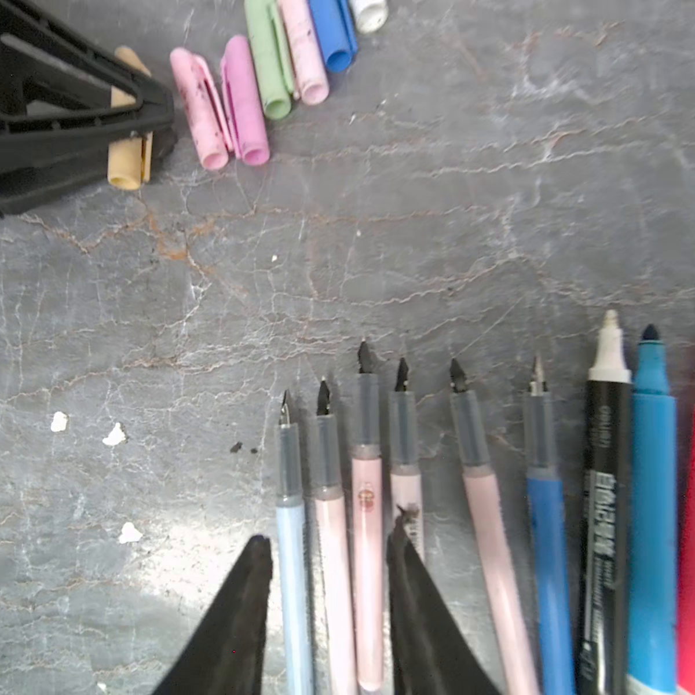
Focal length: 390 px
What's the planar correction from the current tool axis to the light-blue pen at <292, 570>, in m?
0.012 to the left / 0.059 down

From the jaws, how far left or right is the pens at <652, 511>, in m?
0.117 to the right

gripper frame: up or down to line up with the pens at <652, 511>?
down

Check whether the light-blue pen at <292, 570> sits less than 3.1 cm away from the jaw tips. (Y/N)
N

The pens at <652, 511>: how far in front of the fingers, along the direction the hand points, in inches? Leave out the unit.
1.4

